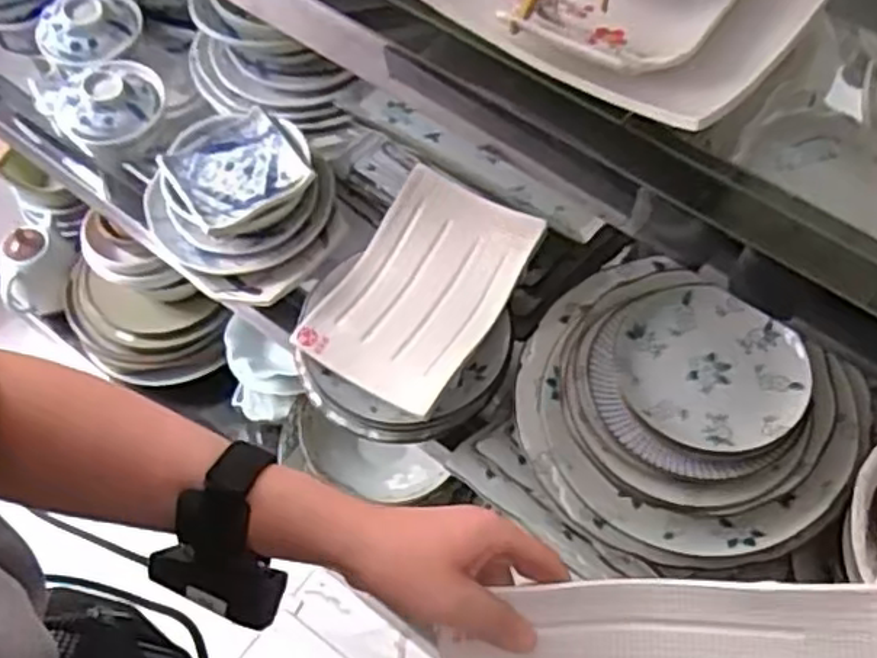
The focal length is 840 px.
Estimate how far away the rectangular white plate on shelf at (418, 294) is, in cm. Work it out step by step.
Opposite edges: (487, 197), (352, 388)
True span ≈ 20.9 cm
Apparent span = √((487 - 352)² + (388 - 197)²) = 234 px
Distance = focal length · true span / apparent span = 840 · 20.9 / 234 = 75.0 cm
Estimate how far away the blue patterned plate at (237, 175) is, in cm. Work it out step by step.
Opposite edges: (158, 170), (317, 171)
True span ≈ 16.2 cm
Apparent span = √((317 - 158)² + (171 - 170)²) = 159 px
Distance = focal length · true span / apparent span = 840 · 16.2 / 159 = 85.6 cm
